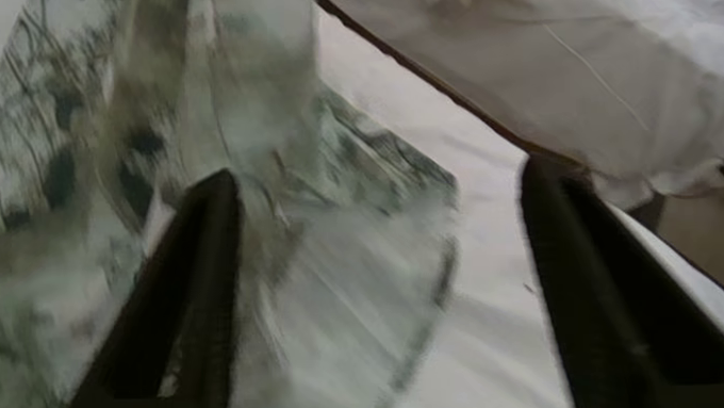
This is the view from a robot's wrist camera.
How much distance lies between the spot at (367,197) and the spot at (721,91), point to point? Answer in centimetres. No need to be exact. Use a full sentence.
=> The distance of the spot at (367,197) from the spot at (721,91) is about 73cm.
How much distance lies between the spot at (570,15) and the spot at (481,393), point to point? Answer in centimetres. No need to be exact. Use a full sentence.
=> The distance of the spot at (570,15) from the spot at (481,393) is about 73cm.
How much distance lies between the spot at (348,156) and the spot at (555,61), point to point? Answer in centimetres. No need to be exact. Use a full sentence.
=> The distance of the spot at (348,156) from the spot at (555,61) is about 67cm.
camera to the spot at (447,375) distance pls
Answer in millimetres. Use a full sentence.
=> Relative to the camera, the spot at (447,375) sits at a depth of 429mm.
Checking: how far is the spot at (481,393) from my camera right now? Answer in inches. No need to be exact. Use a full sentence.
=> The spot at (481,393) has a depth from the camera of 17in.
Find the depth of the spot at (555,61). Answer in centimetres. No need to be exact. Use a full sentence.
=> The z-distance from the camera to the spot at (555,61) is 106cm.
